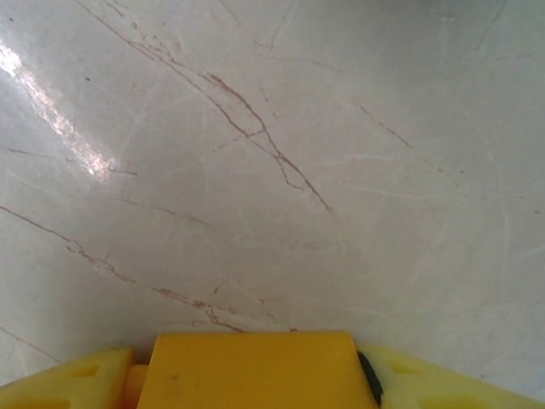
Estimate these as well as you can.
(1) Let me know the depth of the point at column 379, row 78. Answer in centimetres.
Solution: 7.8 centimetres
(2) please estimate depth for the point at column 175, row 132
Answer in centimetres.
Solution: 7.8 centimetres
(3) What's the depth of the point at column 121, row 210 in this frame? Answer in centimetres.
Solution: 8.2 centimetres
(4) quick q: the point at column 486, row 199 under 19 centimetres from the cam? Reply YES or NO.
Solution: YES
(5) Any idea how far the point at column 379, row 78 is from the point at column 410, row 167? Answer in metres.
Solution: 0.017 metres
